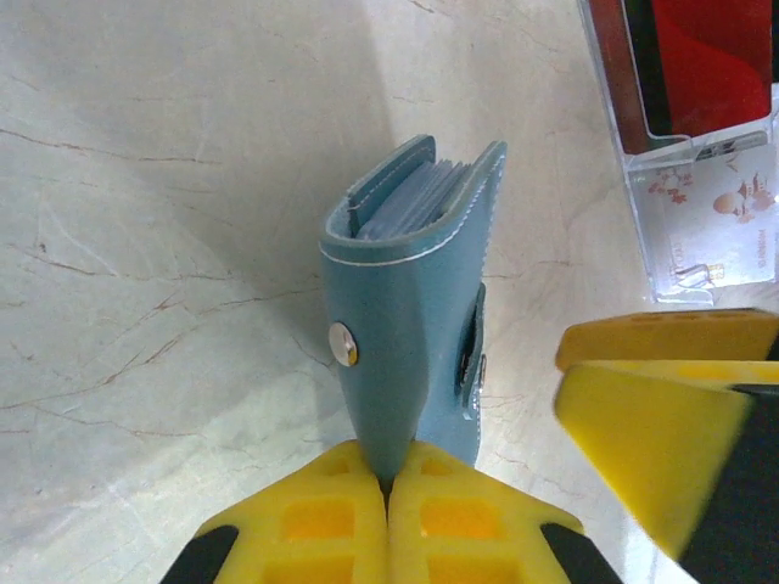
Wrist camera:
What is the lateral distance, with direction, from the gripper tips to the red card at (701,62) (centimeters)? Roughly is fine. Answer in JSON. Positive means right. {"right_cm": 13}
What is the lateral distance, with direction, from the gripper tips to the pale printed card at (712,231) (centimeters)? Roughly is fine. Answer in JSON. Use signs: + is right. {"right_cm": 17}
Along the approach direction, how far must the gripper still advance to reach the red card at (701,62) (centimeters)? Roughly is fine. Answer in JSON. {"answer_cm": 14}
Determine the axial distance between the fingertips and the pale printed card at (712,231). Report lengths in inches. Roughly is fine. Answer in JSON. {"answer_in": 6}
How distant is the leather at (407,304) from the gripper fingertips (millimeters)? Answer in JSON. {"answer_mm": 38}
